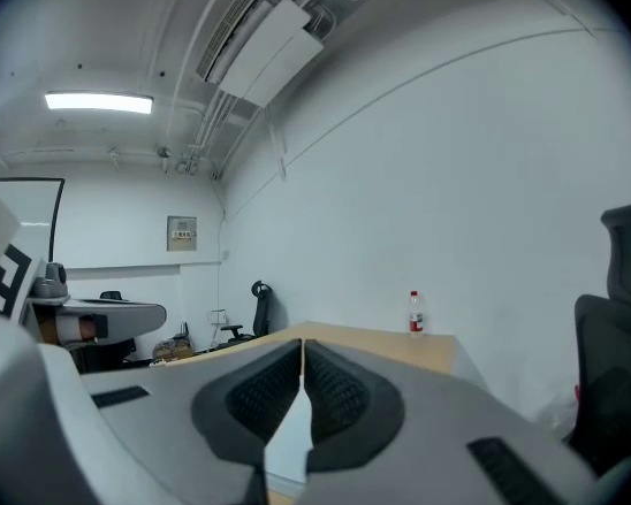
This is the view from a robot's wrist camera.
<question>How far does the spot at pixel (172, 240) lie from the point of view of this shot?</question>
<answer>219 cm</answer>
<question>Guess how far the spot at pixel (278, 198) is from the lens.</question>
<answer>163 cm</answer>
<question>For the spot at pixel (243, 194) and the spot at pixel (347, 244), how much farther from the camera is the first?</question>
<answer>111 cm</answer>
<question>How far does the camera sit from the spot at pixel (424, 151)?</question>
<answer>75 cm</answer>
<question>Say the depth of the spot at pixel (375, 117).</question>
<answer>91 cm</answer>
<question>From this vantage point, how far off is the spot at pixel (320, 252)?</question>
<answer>125 cm</answer>
